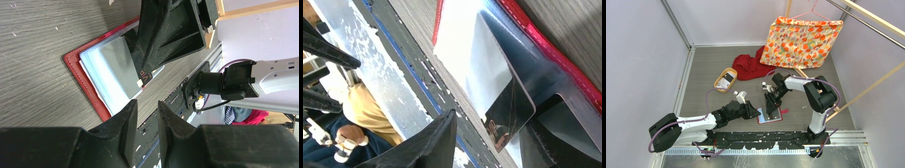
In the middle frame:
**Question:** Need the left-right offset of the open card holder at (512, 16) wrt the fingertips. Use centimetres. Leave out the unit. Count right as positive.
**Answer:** +1.2

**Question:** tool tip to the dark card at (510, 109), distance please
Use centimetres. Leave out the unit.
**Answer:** 1.7

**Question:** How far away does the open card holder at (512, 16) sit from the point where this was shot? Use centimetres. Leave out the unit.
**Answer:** 12.1

